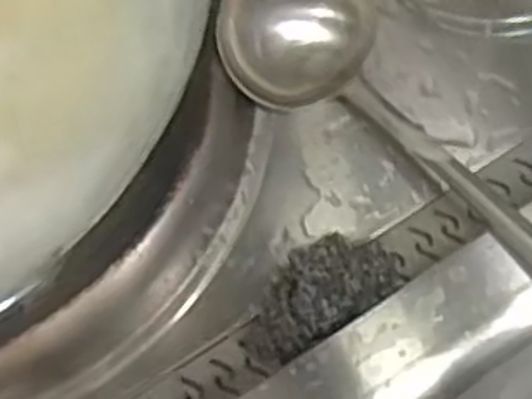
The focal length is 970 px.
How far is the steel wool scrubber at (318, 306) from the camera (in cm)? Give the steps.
Opposite edges: (254, 348), (397, 253)
True span ≈ 12.7 cm
Span in pixels = √((397 − 254)² + (348 − 253)²) = 172 px
Depth = focal length × true span ÷ span in pixels = 970 × 12.7 ÷ 172 = 71.6 cm
